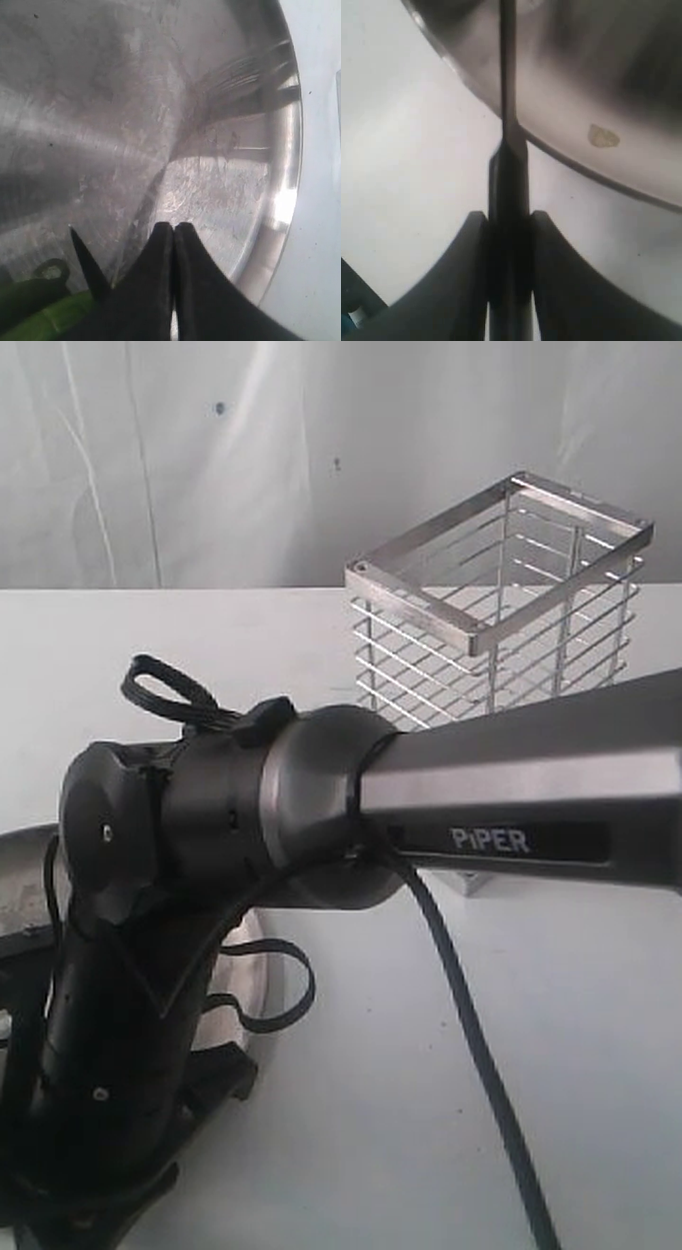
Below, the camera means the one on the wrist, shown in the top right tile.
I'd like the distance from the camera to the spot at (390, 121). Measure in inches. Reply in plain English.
Along the camera's viewing axis, the spot at (390, 121) is 5.9 inches out.

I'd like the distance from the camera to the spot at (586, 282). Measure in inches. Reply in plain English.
Along the camera's viewing axis, the spot at (586, 282) is 3.0 inches out.

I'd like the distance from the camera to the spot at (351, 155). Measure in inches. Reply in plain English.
Along the camera's viewing axis, the spot at (351, 155) is 6.6 inches out.

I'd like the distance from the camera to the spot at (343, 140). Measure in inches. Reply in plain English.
Along the camera's viewing axis, the spot at (343, 140) is 6.5 inches out.

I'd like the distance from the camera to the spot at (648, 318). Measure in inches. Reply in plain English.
Along the camera's viewing axis, the spot at (648, 318) is 2.5 inches out.

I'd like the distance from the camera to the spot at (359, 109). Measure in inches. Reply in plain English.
Along the camera's viewing axis, the spot at (359, 109) is 6.1 inches out.

